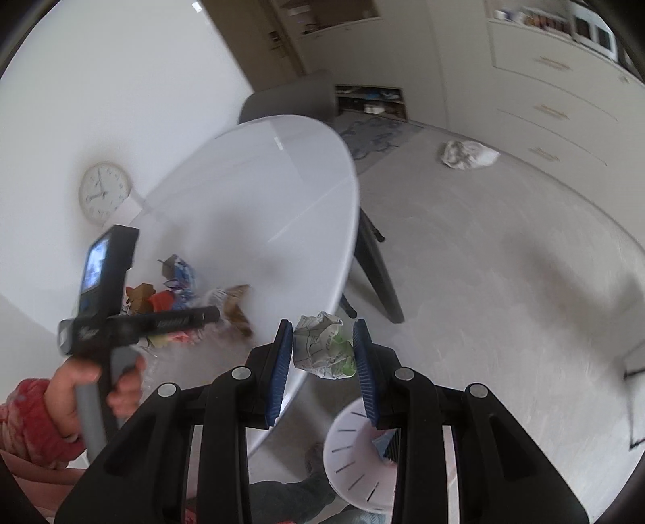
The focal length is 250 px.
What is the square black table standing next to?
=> The table is white and rounded, not square and black; it's by a white wall.
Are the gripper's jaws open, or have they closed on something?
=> Closed on a crumpled wrapper
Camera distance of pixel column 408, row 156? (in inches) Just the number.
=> 59.8
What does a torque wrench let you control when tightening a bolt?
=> How much turning force is applied
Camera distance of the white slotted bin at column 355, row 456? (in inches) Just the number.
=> 16.8
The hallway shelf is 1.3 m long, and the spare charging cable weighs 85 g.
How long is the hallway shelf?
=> 1.3 m
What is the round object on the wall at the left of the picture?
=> A clock
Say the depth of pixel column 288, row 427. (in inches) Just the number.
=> 34.3
